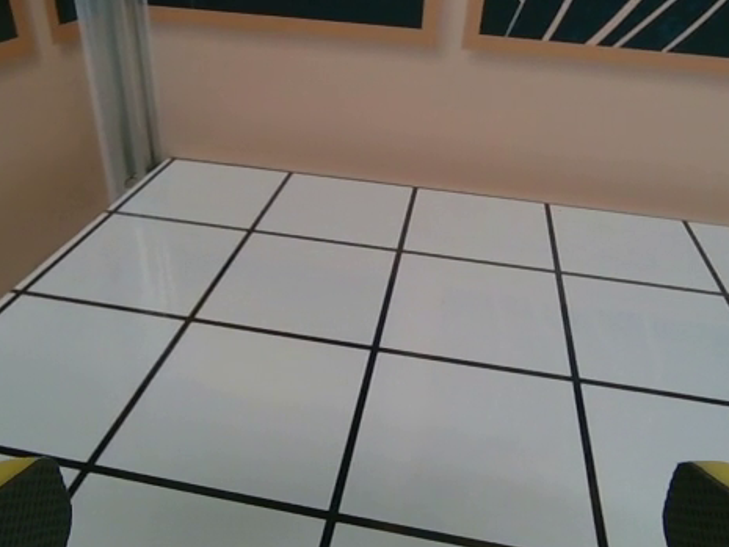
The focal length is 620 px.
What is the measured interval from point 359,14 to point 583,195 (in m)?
0.220

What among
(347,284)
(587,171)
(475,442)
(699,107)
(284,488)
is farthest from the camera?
(587,171)

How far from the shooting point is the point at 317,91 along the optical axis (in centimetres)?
48.5

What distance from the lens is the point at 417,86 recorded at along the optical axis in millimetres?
468

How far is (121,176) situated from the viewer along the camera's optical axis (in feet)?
1.656

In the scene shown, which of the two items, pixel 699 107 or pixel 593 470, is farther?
pixel 699 107

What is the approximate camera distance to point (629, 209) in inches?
19.01

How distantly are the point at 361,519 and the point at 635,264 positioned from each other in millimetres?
262

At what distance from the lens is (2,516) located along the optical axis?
0.079 metres

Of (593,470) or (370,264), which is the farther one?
(370,264)

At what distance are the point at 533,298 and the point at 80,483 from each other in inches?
9.87

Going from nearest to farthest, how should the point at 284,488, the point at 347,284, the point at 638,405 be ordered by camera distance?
the point at 284,488, the point at 638,405, the point at 347,284

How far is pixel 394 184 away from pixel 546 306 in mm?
177

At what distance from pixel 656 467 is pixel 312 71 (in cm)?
36.0

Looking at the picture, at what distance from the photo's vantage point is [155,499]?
236 millimetres

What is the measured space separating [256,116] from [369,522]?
36.2cm

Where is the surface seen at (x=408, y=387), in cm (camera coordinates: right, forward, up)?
(2.1, 29.4, -5.4)

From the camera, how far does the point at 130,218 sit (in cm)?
41.9

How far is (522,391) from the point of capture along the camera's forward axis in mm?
296

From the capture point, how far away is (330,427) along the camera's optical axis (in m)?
0.272

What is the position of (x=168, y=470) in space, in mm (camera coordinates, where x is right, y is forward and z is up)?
(-78, 247, -79)

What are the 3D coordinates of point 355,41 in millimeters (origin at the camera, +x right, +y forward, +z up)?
(-7, 459, 173)

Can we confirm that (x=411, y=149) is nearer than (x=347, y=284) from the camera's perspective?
No
